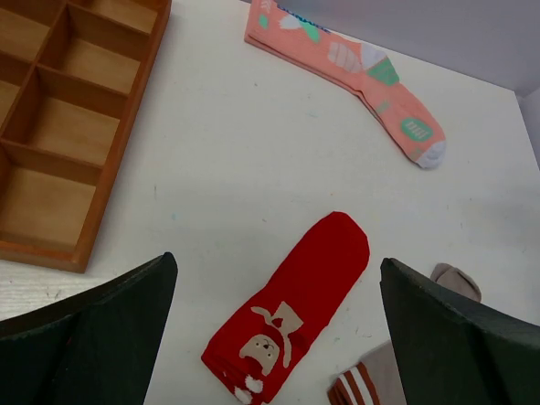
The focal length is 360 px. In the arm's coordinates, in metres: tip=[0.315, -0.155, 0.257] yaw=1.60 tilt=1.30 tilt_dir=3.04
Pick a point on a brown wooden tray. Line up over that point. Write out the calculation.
Brown wooden tray: pixel (78, 57)
Going straight down, the gripper lands at: (178, 322)
Error right in the image ≈ -0.148 m
Error up in the image ≈ 0.274 m
Image right, in the arm's axes = (cos(yaw), sin(yaw)) = (cos(1.60), sin(1.60)) = (-0.029, 1.000)
Image up, in the arm's axes = (-sin(yaw), cos(yaw)) = (-1.000, -0.029)
Move = error right × image right + error up × image up = -0.148 × (-0.029, 1.000) + 0.274 × (-1.000, -0.029) = (-0.270, -0.156) m
Target = tip + move = (0.315, -0.155) + (-0.270, -0.156) = (0.045, -0.311) m
Length of the move = √((-0.270)² + (-0.156)²) = 0.312 m
Lined up to begin with (within 0.02 m)? 0.312 ≥ 0.02, so no
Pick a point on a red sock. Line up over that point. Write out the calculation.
Red sock: pixel (252, 354)
Going straight down, the gripper lands at: (178, 322)
Error right in the image ≈ 0.076 m
Error up in the image ≈ -0.027 m
Image right, in the arm's axes = (cos(yaw), sin(yaw)) = (cos(1.60), sin(1.60)) = (-0.029, 1.000)
Image up, in the arm's axes = (-sin(yaw), cos(yaw)) = (-1.000, -0.029)
Move = error right × image right + error up × image up = 0.076 × (-0.029, 1.000) + (-0.027) × (-1.000, -0.029) = (0.025, 0.077) m
Target = tip + move = (0.315, -0.155) + (0.025, 0.077) = (0.340, -0.078) m
Length of the move = √(0.025² + 0.077²) = 0.081 m
Lined up to begin with (within 0.02 m)? 0.081 ≥ 0.02, so no
